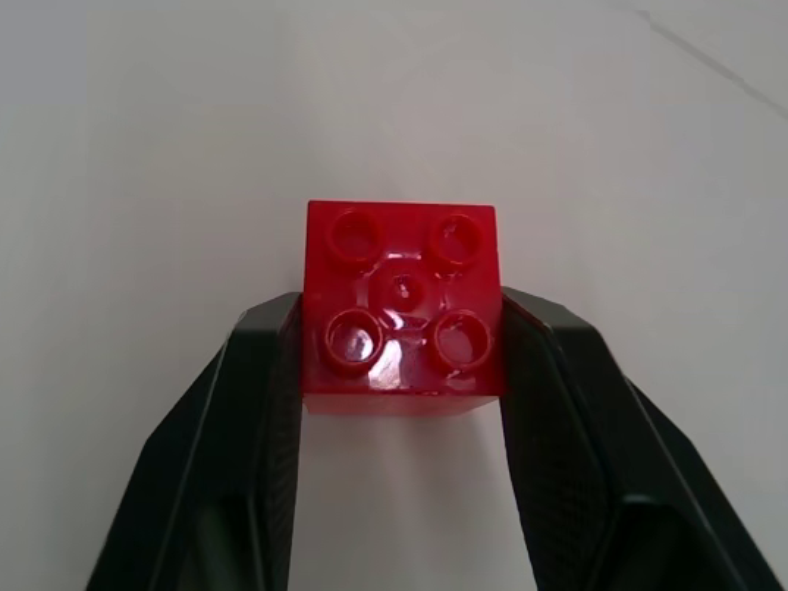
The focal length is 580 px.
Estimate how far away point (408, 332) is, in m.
0.088
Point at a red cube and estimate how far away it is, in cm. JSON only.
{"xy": [401, 307], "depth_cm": 9.0}
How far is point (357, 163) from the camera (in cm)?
14.5
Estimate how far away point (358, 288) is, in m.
0.090
